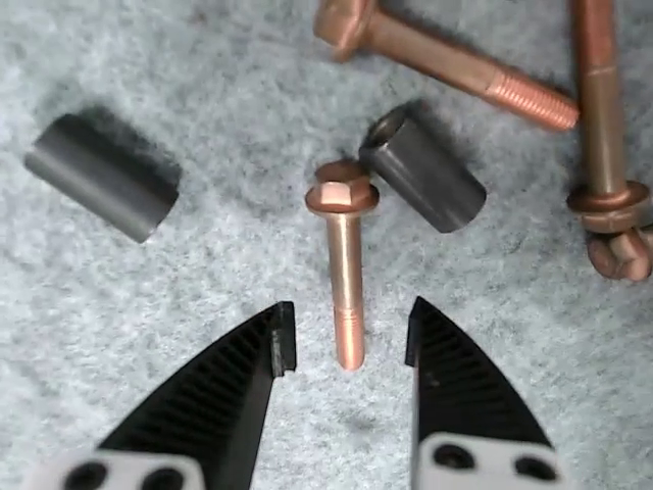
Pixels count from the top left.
What's the dark sleeve's width, in m? Answer: ~0.018 m
How much distance separates the camera from the dark sleeve, in m? Answer: ~0.122 m
How far does the copper bolt lie from the point of view of this shot, in m? Answer: ~0.135 m
Figure out the length of the dark sleeve. Measure in m. Answer: ~0.038 m
